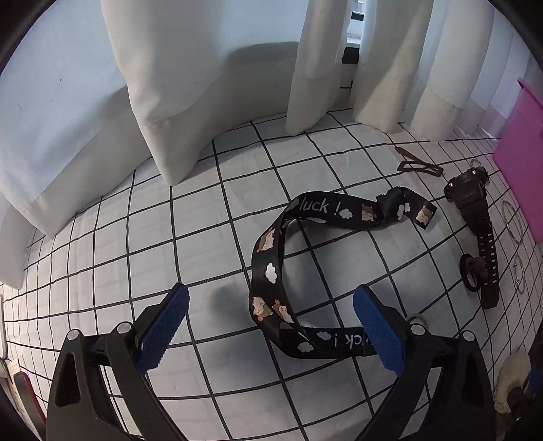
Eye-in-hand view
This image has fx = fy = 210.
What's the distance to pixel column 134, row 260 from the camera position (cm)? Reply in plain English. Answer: About 14.0 cm from the camera.
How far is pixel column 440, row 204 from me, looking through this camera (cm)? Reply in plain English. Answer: It's about 15.5 cm away.
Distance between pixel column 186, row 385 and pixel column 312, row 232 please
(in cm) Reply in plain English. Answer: Somewhere around 14.0 cm.
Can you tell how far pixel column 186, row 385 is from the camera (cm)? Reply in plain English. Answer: Depth: 9.9 cm.
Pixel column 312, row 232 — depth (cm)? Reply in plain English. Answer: The camera is 14.7 cm from pixel column 312, row 232.
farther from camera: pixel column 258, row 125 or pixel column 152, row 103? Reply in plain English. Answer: The more distant is pixel column 258, row 125.
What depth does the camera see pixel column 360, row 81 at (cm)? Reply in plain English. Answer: Roughly 16.9 cm.
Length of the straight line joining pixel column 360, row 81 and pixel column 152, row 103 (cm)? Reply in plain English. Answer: About 20.3 cm, straight-line.
